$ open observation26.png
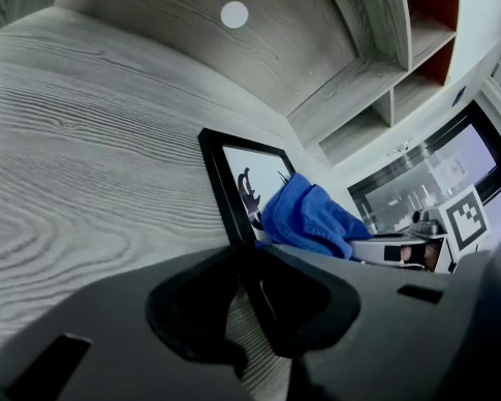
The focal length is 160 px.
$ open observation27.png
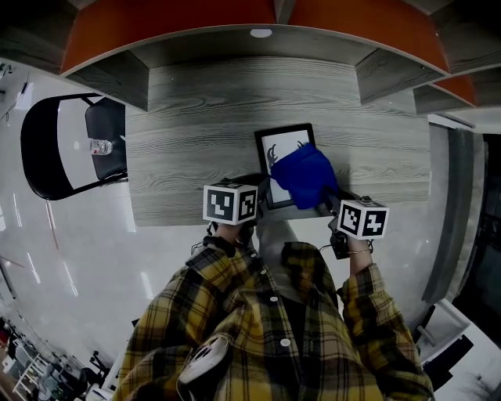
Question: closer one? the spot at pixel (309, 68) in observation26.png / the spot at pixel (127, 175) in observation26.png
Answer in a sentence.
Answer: Of the two, the spot at pixel (309, 68) in observation26.png and the spot at pixel (127, 175) in observation26.png, the one nearest the camera is the spot at pixel (127, 175) in observation26.png.

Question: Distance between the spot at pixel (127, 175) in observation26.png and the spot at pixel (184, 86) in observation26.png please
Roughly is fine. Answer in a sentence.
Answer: The spot at pixel (127, 175) in observation26.png and the spot at pixel (184, 86) in observation26.png sit about 15 cm from each other.

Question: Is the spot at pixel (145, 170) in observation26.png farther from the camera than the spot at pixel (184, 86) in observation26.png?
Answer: No

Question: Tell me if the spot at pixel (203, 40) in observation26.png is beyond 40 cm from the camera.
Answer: No

